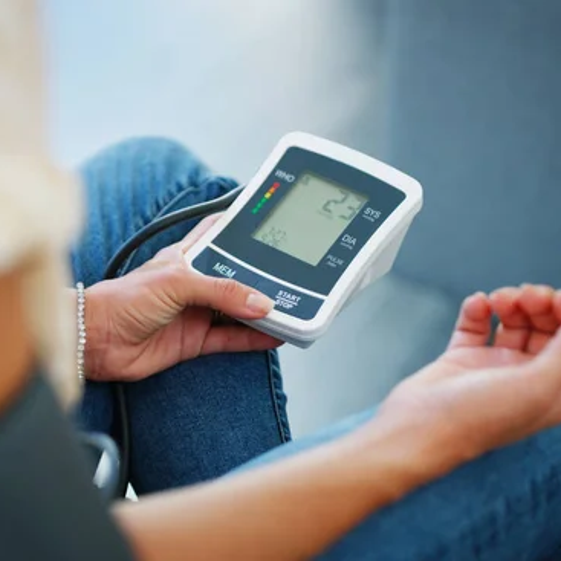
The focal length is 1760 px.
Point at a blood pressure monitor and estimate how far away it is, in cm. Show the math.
Position in the image: (311, 231)
Edge pixels: (243, 283), (396, 170)
Size in the image = √((396 − 243)² + (283 − 170)²) = 190 px
Actual size ≈ 12.2 cm
Distance from the camera = focal length × actual size / size in the image = 1760 × 12.2 / 190 = 113.0 cm
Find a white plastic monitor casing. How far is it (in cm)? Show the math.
Position in the image: (359, 265)
Edge pixels: (259, 329), (384, 164)
Size in the image = √((384 − 259)² + (329 − 164)²) = 207 px
Actual size ≈ 13.1 cm
Distance from the camera = focal length × actual size / size in the image = 1760 × 13.1 / 207 = 111.4 cm
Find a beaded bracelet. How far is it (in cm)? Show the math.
Position in the image: (80, 330)
Edge pixels: (80, 283), (83, 381)
Size in the image = √((83 − 80)² + (381 − 283)²) = 98 px
Actual size ≈ 5.9 cm
Distance from the camera = focal length × actual size / size in the image = 1760 × 5.9 / 98 = 106.0 cm
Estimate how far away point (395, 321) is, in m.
1.514
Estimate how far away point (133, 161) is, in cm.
117.0
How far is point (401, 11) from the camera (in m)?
1.403
